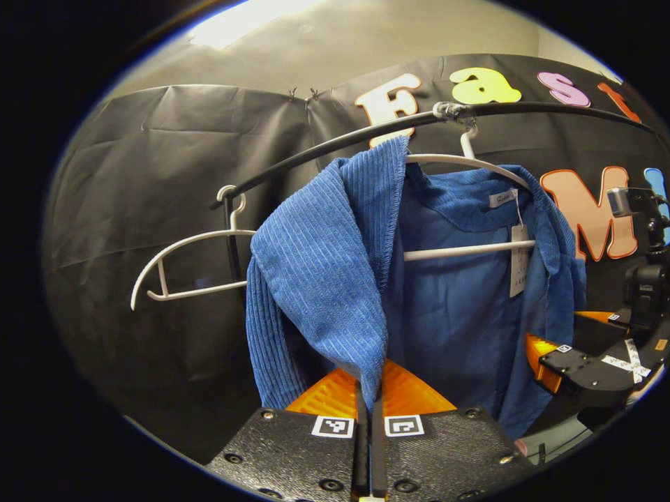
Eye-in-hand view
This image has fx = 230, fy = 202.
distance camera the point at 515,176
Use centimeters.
16.6cm or so.

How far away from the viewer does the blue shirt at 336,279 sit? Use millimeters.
That's 113mm.

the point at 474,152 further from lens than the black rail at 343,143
yes

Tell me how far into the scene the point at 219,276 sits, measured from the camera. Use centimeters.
Somewhere near 51.7cm.

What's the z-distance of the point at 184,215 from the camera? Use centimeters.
46.7cm from the camera.

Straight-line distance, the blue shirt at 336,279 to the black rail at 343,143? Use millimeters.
Somewhere around 213mm.

